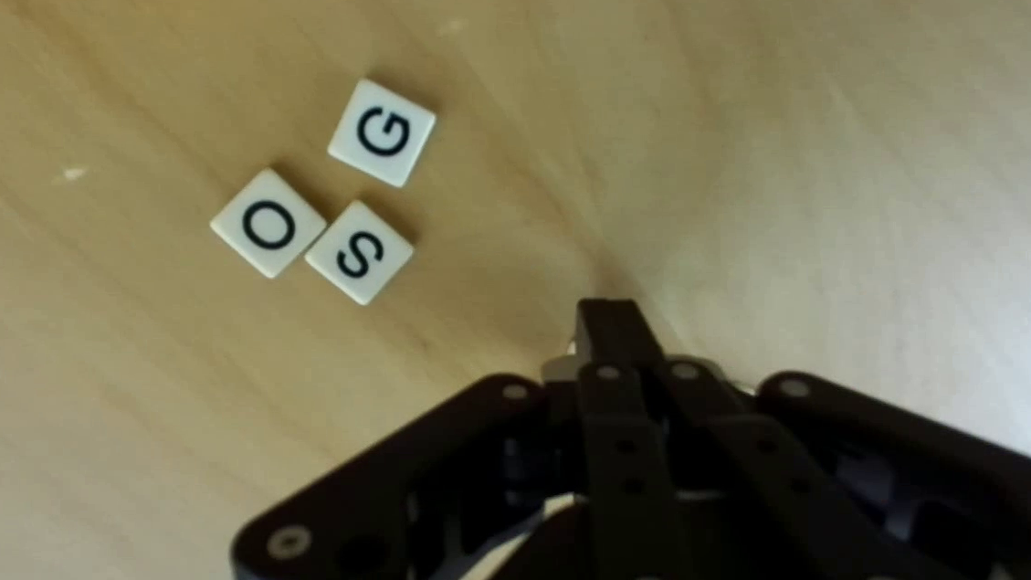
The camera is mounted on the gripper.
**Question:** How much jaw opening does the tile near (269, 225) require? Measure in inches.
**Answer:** Looks like 0.7 inches.

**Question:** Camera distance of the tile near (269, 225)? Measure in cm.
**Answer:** Approximately 15.1 centimetres.

